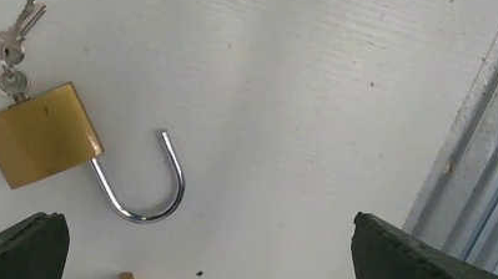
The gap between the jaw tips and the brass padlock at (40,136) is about 19 cm.
